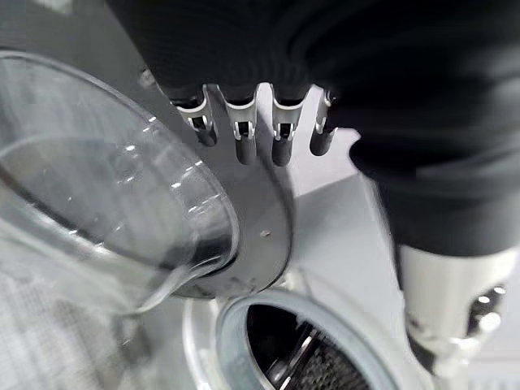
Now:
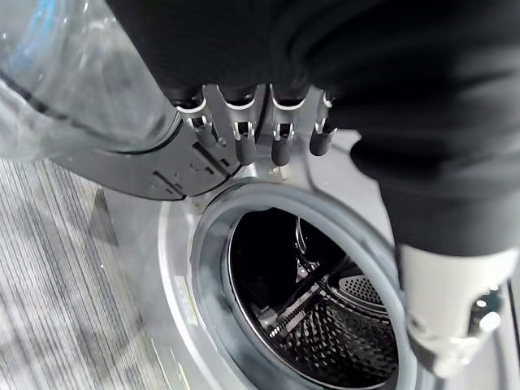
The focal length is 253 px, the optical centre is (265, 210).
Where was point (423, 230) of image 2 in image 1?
on the gripper
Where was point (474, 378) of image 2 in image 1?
out of view
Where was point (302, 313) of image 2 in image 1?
[305, 360]
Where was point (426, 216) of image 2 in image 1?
on the gripper
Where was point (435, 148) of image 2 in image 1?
on the gripper
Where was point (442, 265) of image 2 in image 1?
on the gripper
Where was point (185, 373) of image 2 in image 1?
out of view
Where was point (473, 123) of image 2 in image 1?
on the gripper
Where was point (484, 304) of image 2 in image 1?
on the gripper
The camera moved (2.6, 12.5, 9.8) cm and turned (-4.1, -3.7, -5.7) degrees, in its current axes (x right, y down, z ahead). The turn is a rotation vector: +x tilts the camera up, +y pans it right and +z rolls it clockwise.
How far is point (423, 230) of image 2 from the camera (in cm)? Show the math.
In image 1: it moves with the camera, so can't triangulate
Depth ≈ 7.1 cm
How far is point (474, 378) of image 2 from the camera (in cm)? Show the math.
In image 1: out of view, so can't triangulate
Depth ≈ 20.0 cm
